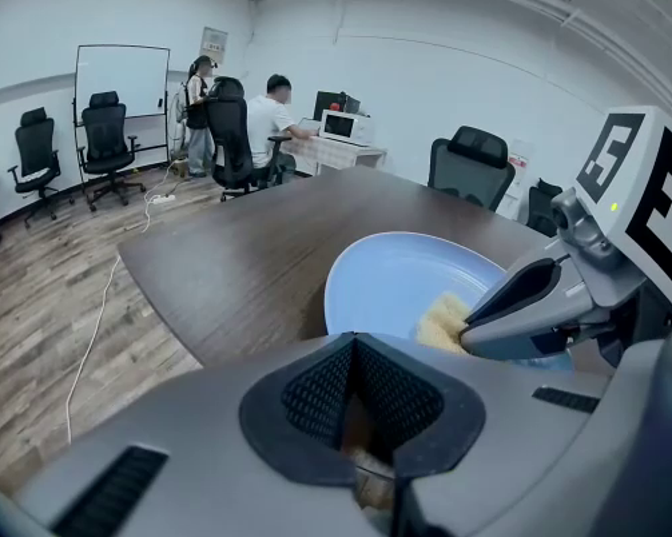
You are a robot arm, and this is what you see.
Seen from the camera, which is farther off, pixel (440, 130) or pixel (318, 193)? Return JSON.
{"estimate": "pixel (440, 130)"}
Give the depth of pixel (327, 195) relative to the camera. Measure in centimetres. Return JSON.
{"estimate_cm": 40.7}
Pixel (311, 124) — depth in centimetres? Return JSON.
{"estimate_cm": 200.9}
In terms of depth, which comes first from the camera: pixel (473, 132) or pixel (452, 107)? Return JSON.
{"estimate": "pixel (473, 132)"}
So is pixel (319, 176) further from the camera than 40 centimetres, would you say? Return JSON.
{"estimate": true}
Estimate the real-world distance between pixel (318, 193) and pixel (473, 132). Measure in centimetres. Return JSON.
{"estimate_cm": 112.0}
What distance separates pixel (319, 176) from pixel (311, 124) in centimetres? Return JSON.
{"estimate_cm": 208.8}
Measure the straight-line distance from pixel (452, 107) to pixel (327, 195). Measure in centimetres. Return JSON.
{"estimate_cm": 256.3}
